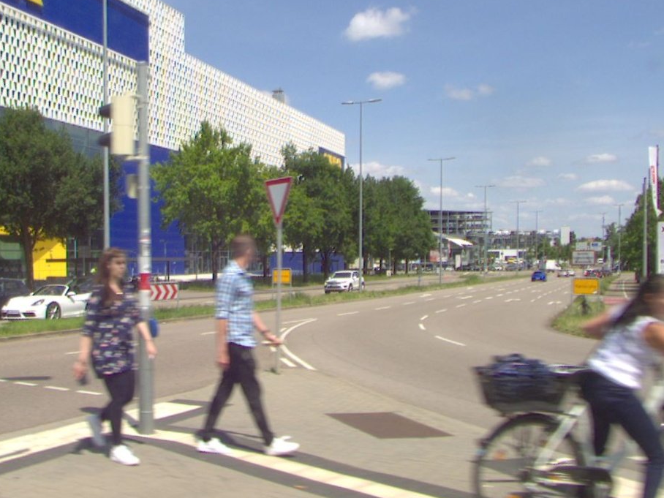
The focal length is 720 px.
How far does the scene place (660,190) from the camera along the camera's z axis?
72.1m

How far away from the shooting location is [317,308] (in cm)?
3565

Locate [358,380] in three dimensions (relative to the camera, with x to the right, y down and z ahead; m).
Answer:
(0.40, 2.02, 11.66)

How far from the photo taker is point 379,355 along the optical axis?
16.0 meters

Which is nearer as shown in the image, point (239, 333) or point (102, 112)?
point (239, 333)

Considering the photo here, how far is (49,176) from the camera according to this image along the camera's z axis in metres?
37.6

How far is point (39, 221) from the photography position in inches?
1601

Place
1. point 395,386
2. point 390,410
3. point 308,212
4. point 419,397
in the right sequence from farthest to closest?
point 308,212 → point 395,386 → point 419,397 → point 390,410

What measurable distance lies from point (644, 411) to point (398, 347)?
13457 mm

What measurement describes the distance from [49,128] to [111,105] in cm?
4045

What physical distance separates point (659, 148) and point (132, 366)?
6169 cm

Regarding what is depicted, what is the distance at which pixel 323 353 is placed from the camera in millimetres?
15889

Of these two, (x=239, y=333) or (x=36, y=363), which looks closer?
(x=239, y=333)

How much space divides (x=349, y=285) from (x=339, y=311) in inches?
747

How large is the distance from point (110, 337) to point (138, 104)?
2292 millimetres

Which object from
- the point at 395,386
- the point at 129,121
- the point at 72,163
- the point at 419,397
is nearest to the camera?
the point at 129,121

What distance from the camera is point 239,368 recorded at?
20.0 ft

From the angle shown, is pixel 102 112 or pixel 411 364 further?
pixel 411 364

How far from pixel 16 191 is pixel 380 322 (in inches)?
813

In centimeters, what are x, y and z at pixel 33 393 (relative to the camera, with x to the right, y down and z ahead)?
(-400, 188, 910)

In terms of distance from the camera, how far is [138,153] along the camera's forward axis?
6709 mm

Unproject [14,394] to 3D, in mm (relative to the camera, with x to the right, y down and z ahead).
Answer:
(-4227, 1875, 8996)

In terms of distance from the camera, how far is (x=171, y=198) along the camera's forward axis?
5897 cm
